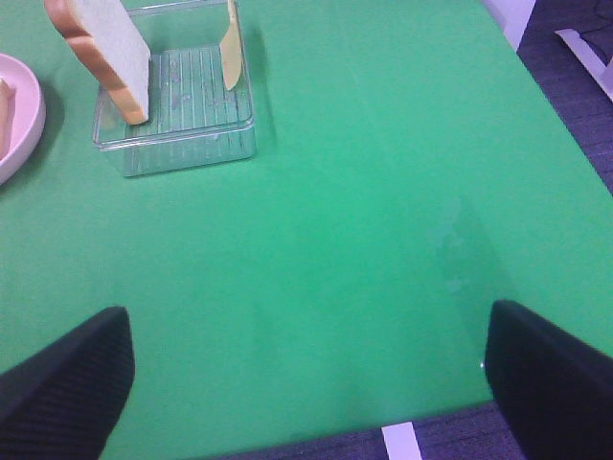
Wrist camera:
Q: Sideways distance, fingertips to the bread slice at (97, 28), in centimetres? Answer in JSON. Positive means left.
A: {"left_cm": 16}
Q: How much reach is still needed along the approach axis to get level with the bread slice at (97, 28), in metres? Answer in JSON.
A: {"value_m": 0.32}
